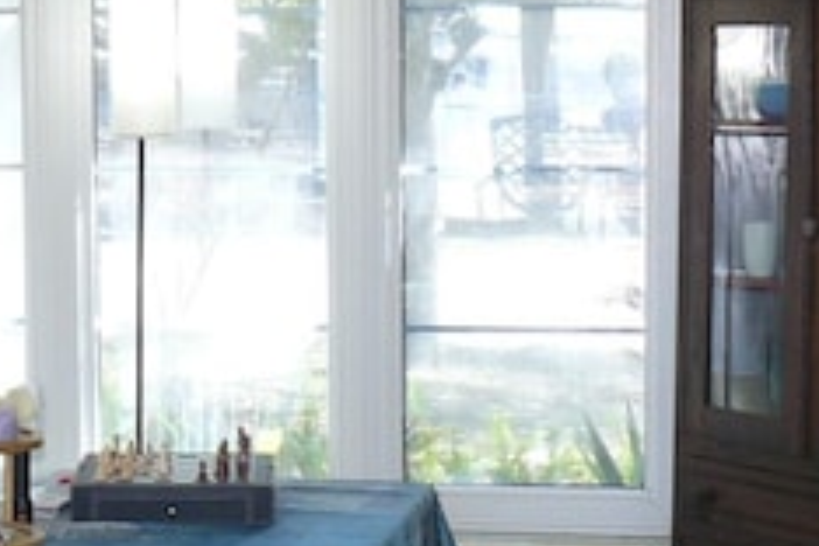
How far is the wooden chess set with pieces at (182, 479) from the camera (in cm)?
353.3
